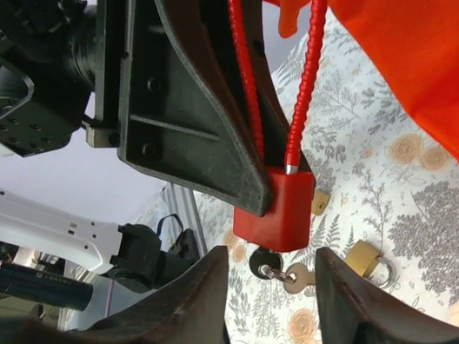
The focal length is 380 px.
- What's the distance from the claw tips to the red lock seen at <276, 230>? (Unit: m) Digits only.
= 0.010
